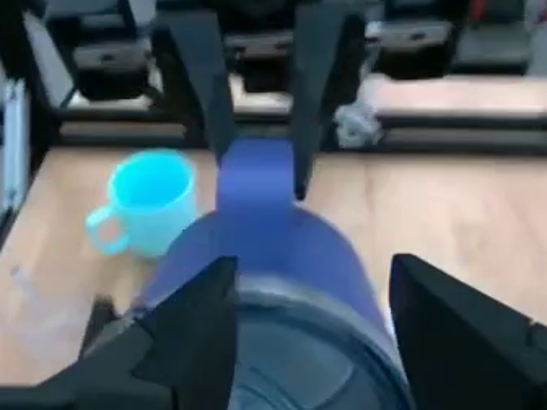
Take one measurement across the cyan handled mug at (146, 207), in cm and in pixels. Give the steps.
Real size ≈ 12.7 cm
Opposite edges: (121, 251), (178, 154)
Size in pixels = √((178 − 121)² + (251 − 154)²) = 113 px
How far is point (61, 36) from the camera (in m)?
0.224
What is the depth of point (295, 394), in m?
0.140
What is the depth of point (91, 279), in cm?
56.3
